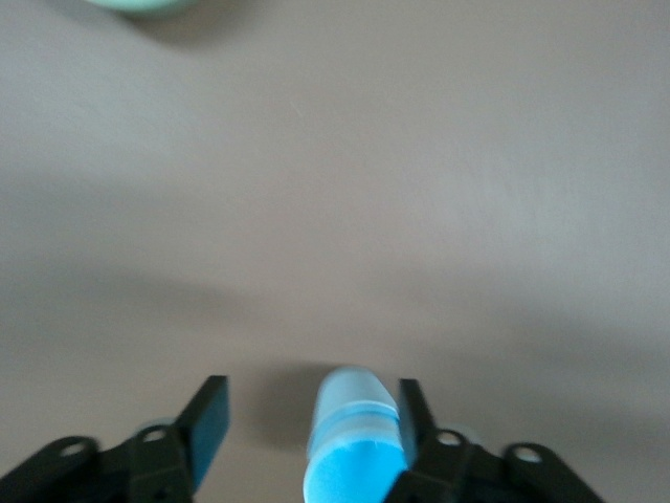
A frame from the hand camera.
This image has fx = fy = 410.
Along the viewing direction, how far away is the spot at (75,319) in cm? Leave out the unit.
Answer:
33.2
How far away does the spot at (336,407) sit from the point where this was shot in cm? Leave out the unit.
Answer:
27.2
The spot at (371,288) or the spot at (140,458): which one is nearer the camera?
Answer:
spot at (140,458)
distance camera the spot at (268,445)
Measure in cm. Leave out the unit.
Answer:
36.0
